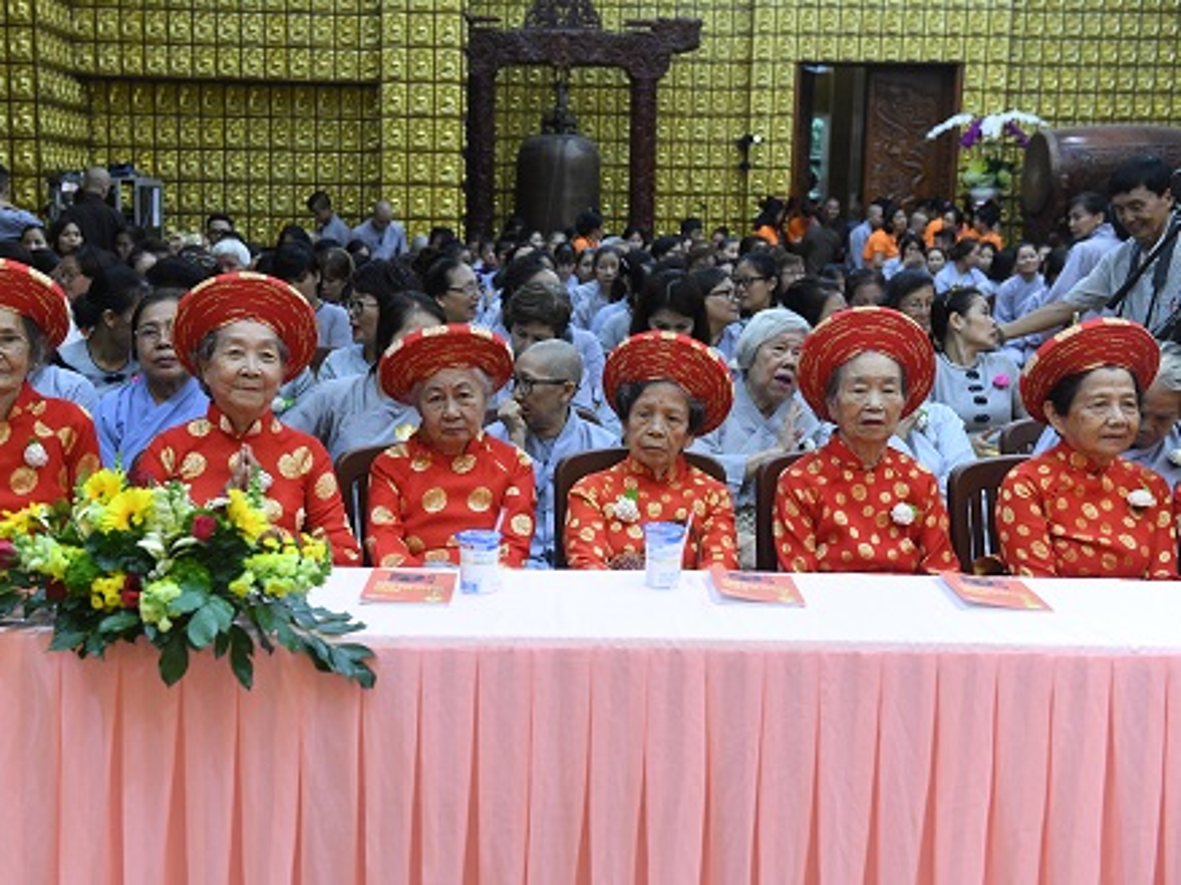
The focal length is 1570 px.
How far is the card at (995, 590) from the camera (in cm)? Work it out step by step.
Edges: (940, 575), (1050, 610)
Physical span: about 22.4 cm
Apparent span = sqrt((1050 - 940)^2 + (610 - 575)^2) = 115 px
Distance = focal length * physical span / apparent span = 1570 * 22.4 / 115 = 305.8 cm
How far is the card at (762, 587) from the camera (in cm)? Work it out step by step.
Edges: (711, 583), (800, 591)
Physical span: about 17.2 cm
Apparent span = sqrt((800 - 711)^2 + (591 - 583)^2) = 89 px
Distance = focal length * physical span / apparent span = 1570 * 17.2 / 89 = 303.4 cm
